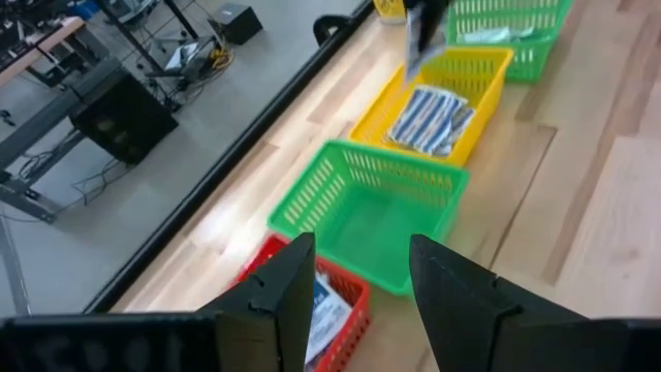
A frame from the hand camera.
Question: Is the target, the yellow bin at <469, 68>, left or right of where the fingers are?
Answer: Right.

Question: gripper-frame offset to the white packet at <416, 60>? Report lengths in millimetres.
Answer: Travel 56 millimeters right, 61 millimeters up and 189 millimeters forward.

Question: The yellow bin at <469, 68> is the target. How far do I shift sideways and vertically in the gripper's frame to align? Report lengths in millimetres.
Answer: The in-plane displacement from the gripper axis to the yellow bin at <469, 68> amounts to 136 millimeters right and 55 millimeters up.

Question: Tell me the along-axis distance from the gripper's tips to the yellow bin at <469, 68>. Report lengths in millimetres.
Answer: Approx. 288 millimeters.

